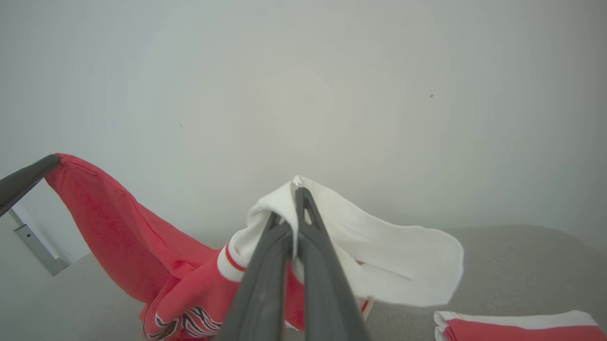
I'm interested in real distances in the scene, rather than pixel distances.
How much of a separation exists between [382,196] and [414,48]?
0.977 feet

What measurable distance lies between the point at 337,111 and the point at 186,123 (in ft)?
1.204

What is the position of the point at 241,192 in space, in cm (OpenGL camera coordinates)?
(-15.6, -6.2, -60.9)

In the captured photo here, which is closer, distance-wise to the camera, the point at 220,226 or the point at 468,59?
the point at 468,59

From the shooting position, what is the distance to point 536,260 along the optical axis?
29.8 centimetres

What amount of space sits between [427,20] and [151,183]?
771 millimetres

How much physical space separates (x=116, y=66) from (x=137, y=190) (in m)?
0.349

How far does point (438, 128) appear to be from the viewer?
44.0cm

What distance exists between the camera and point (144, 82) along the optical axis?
55.4 centimetres

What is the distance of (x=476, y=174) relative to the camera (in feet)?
1.491

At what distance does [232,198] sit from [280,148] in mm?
205

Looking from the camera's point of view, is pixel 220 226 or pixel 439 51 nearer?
pixel 439 51

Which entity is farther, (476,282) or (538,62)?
(538,62)

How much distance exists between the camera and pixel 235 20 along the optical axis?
452 mm

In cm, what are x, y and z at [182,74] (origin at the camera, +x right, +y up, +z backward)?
(-26.6, 21.3, -52.3)

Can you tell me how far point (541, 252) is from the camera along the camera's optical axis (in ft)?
1.021

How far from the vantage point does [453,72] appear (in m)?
0.401

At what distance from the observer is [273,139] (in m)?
0.528

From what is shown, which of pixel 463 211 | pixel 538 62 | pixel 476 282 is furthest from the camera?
pixel 463 211

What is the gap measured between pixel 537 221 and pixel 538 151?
6.17 inches

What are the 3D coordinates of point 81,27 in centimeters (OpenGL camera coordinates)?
(-52.9, 34.2, -53.7)

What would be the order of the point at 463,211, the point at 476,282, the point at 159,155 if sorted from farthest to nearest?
1. the point at 159,155
2. the point at 463,211
3. the point at 476,282

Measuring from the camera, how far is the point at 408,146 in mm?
466
